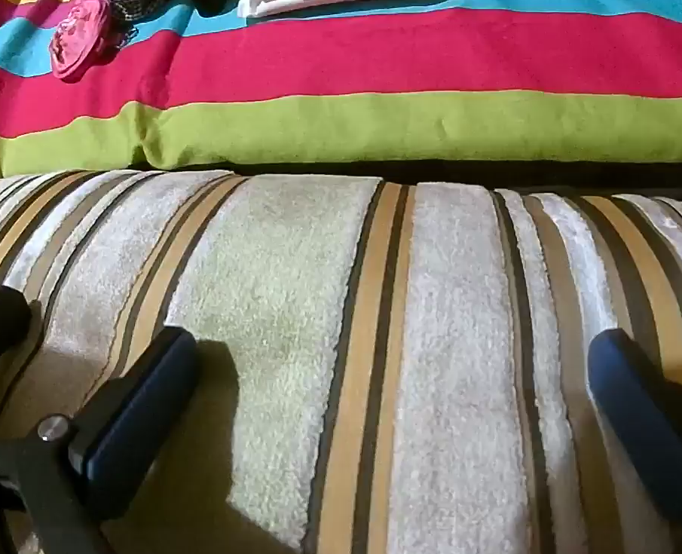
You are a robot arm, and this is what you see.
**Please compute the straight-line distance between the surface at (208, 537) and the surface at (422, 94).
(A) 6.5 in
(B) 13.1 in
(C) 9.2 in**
C

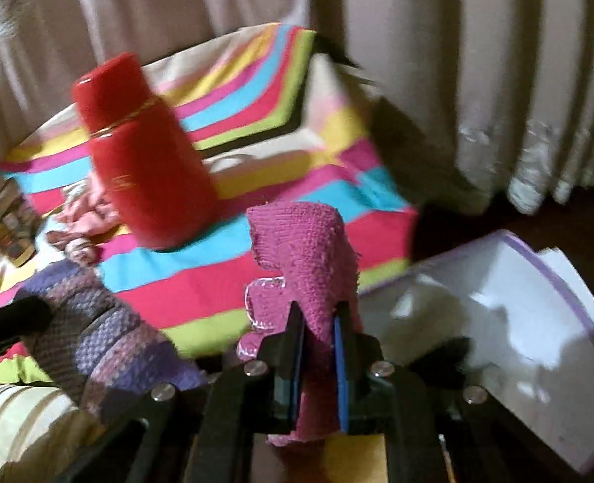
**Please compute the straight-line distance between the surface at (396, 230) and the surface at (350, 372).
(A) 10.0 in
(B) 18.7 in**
A

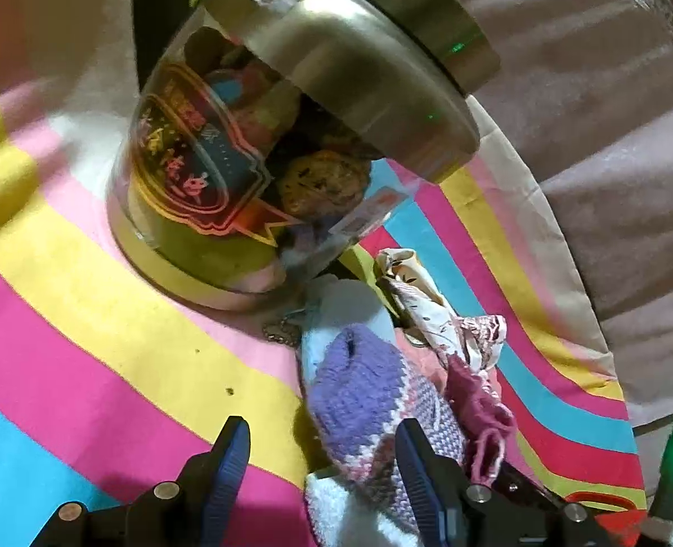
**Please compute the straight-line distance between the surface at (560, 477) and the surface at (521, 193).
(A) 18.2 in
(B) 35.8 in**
A

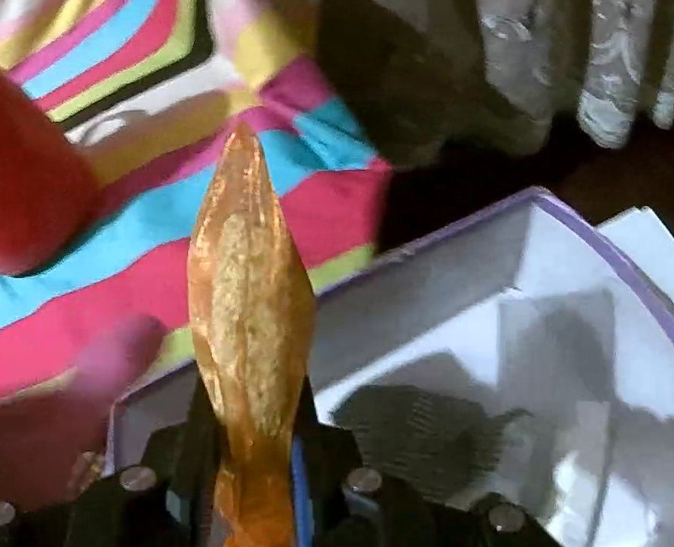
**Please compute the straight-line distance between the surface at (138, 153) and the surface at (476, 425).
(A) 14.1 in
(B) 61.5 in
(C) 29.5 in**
A

